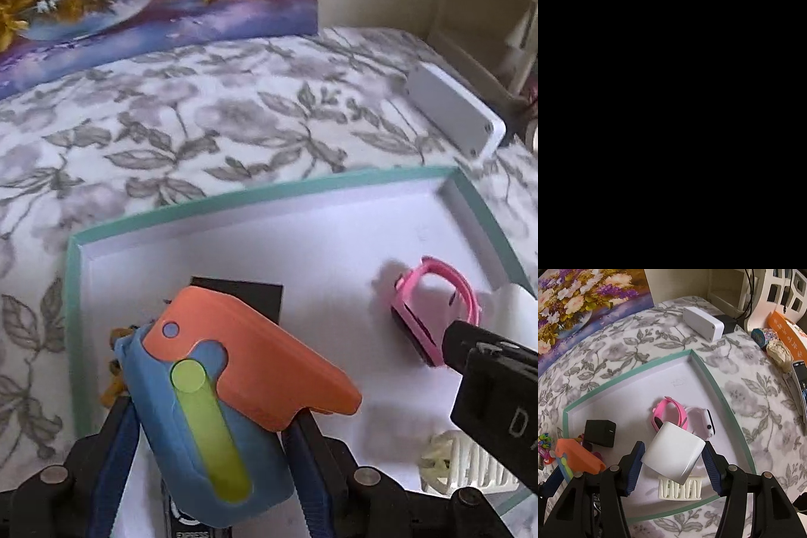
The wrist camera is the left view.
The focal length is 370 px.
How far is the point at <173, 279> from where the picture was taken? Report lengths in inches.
I'd say 8.6 inches.
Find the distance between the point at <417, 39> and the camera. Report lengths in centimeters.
About 45.0 centimeters.
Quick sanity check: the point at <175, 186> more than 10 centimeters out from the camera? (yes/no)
Yes.
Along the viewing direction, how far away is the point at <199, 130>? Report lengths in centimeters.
Looks like 29.2 centimeters.
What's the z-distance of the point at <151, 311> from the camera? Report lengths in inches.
Somewhere near 8.1 inches.
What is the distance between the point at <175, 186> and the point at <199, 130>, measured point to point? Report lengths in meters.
Roughly 0.070 meters.
